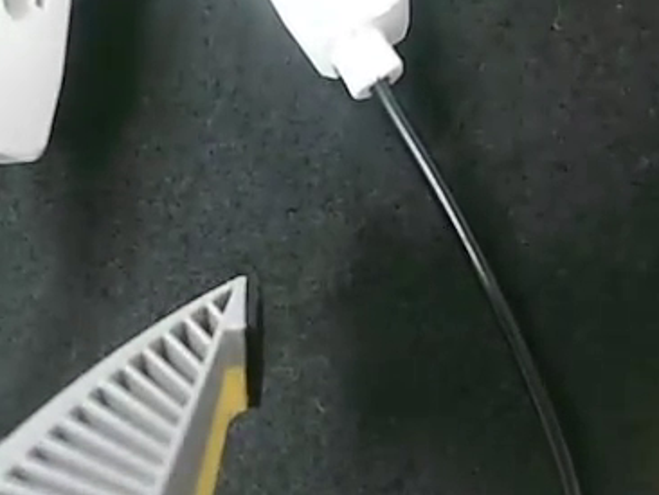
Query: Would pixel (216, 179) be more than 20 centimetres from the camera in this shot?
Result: no
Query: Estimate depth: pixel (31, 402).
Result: The camera is 15.5 centimetres from pixel (31, 402).
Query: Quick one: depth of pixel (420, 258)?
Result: Somewhere near 14.6 centimetres.
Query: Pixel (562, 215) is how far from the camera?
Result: Approximately 14.2 centimetres.
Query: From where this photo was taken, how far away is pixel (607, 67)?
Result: Close to 14.2 centimetres.
